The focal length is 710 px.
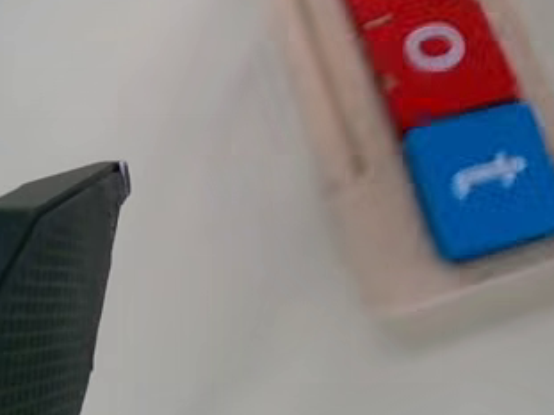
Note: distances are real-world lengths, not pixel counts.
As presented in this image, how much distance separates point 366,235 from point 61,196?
9.3 cm

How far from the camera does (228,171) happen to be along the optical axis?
179mm

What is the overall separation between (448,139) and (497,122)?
11 mm

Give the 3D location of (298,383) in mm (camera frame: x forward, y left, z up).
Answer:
(158, -5, -38)

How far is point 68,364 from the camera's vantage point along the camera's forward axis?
8.5 cm

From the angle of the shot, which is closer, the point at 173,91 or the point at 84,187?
the point at 84,187

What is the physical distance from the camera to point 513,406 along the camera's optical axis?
148 mm

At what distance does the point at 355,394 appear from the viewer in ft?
0.51

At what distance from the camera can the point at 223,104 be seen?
0.613ft

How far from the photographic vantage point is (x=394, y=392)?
15.4 centimetres

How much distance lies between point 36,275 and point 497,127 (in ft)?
0.30

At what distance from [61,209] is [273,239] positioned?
0.300 ft

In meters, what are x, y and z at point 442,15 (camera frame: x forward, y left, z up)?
(0.143, -0.035, 0.041)

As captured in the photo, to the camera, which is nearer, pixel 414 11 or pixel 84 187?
pixel 84 187

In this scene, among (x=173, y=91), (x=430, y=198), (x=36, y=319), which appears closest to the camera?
(x=36, y=319)

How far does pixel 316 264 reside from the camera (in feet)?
0.54

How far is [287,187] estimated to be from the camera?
175 mm

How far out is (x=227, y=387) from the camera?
0.525 ft

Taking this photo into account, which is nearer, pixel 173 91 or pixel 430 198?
pixel 430 198

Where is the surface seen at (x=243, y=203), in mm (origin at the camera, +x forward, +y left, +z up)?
(175, 8, 1)

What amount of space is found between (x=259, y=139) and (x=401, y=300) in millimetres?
55

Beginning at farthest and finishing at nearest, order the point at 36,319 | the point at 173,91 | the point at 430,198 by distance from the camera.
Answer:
the point at 173,91 → the point at 430,198 → the point at 36,319

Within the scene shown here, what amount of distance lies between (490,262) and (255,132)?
0.07 m
